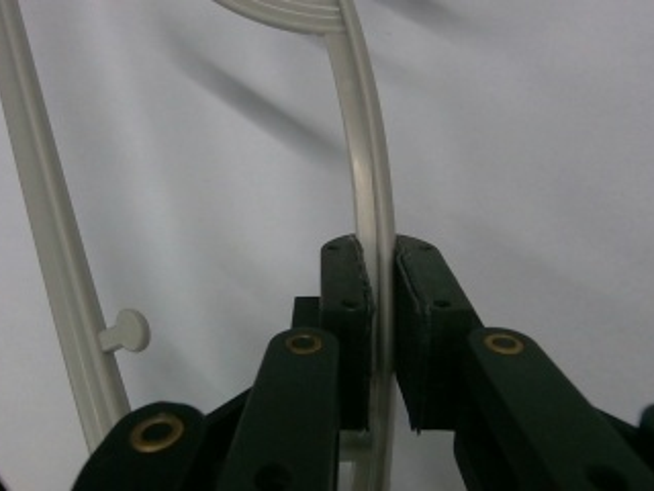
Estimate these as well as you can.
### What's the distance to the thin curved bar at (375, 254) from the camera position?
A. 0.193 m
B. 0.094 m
B

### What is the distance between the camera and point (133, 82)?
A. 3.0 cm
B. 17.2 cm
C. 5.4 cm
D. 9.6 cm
B

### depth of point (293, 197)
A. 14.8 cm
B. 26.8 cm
A

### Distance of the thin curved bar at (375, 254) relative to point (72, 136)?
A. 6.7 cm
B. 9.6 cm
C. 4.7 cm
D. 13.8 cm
D

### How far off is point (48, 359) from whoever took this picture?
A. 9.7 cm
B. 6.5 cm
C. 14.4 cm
C

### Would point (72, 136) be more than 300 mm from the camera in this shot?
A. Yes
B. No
B

